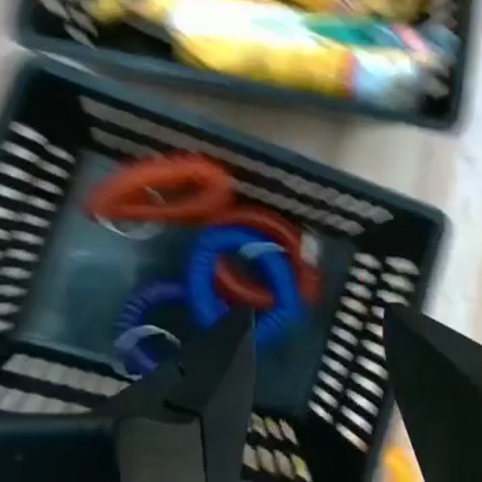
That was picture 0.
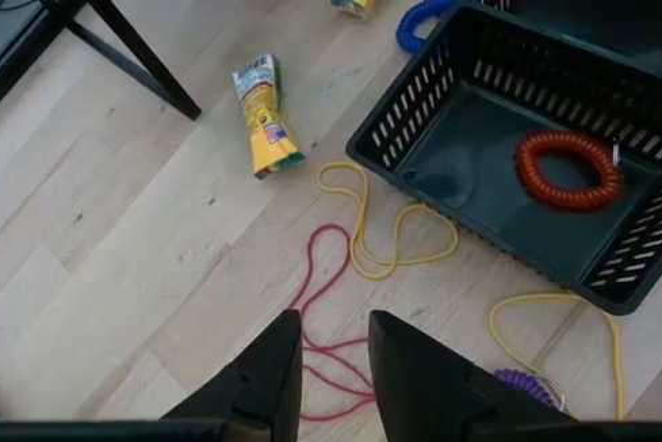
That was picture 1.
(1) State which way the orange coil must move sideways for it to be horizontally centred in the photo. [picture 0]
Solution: Right.
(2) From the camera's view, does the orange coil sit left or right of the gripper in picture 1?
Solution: Right.
